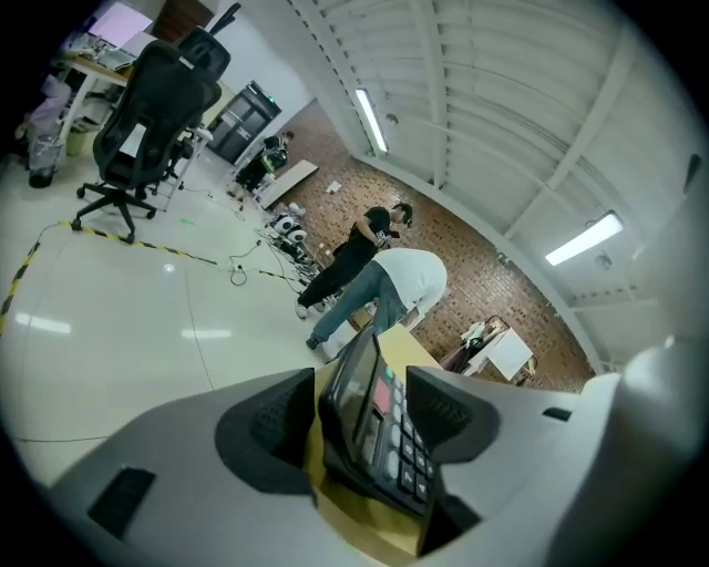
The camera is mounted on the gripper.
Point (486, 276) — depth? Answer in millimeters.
I'd say 2267 mm.
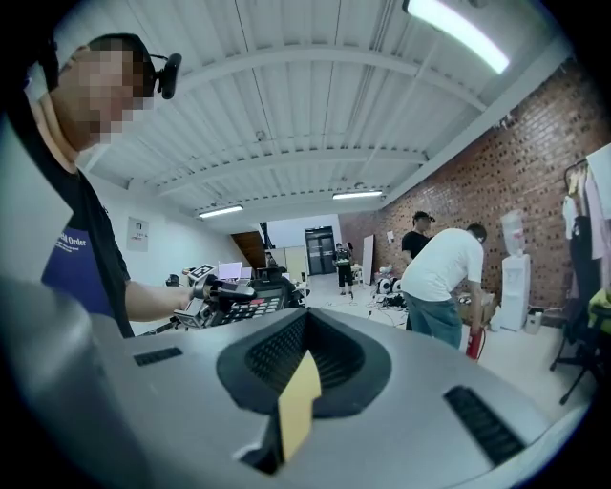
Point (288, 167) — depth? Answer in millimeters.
I'd say 2593 mm.
